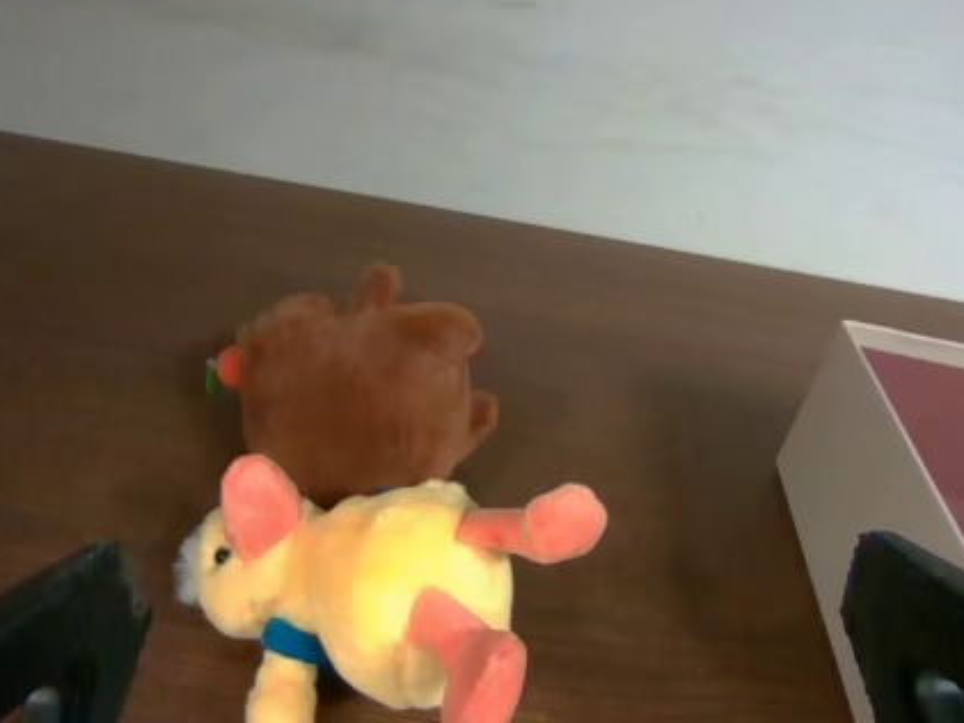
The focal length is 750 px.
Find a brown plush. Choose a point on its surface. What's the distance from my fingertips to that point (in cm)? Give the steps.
Where the fingertips would meet: at (493, 575), depth ≈ 9.5 cm
Brown plush: at (365, 410), depth ≈ 28.9 cm
Ahead = object depth − fingertip depth = 28.9 − 9.5 = 19.4 cm
Right of the fingertips ≈ -5.2 cm
Down from the fingertips ≈ 0.4 cm
Straight-line distance = √(ahead² + right² + down²) = √(19.4² + (-5.2)² + 0.4²) = 20.1 cm
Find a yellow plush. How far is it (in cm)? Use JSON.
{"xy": [369, 584], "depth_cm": 21.9}
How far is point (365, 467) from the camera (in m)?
0.289
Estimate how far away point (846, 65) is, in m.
0.552
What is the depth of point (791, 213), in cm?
61.1
